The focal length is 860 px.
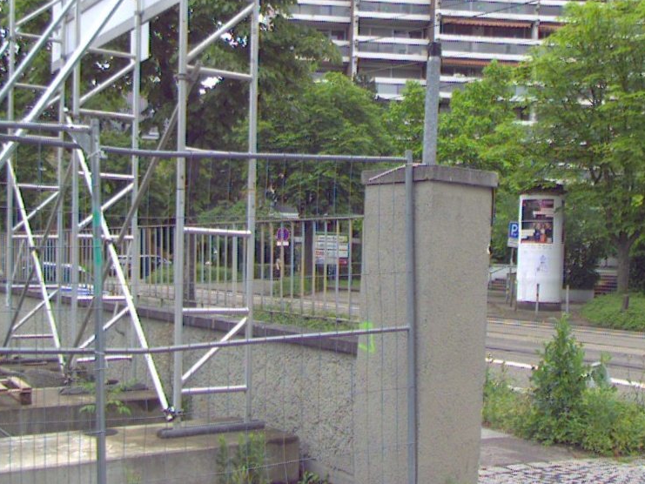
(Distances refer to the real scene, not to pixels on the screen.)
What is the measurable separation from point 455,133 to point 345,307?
144ft

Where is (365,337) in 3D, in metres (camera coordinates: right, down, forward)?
(0.24, 0.53, 4.94)

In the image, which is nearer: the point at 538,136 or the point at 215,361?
the point at 215,361

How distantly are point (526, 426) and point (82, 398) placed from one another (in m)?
4.17

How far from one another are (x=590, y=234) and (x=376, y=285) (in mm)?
31381

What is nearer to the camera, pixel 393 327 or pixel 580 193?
pixel 393 327

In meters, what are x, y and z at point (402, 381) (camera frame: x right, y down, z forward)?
(0.43, 0.73, 4.67)

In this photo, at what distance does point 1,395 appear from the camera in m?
6.41

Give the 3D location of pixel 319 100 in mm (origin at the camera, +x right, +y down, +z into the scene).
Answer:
(-194, -6359, 40477)

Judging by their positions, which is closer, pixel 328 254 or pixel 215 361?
pixel 328 254

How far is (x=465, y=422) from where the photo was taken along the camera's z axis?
841cm

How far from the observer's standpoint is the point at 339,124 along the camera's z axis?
39.9 m

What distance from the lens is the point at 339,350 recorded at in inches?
207

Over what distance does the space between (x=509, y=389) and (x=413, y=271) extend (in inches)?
240

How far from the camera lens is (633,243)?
107 feet

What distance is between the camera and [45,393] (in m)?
6.73

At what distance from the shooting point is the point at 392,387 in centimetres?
473

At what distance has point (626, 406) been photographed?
8067 mm

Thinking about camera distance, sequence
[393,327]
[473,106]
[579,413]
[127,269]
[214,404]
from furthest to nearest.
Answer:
1. [473,106]
2. [579,413]
3. [127,269]
4. [214,404]
5. [393,327]

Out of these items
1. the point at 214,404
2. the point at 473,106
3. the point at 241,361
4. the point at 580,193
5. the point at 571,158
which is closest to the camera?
the point at 241,361

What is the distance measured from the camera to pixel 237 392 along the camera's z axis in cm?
579

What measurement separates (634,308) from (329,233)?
67.6 ft

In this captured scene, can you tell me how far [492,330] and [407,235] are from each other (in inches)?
589
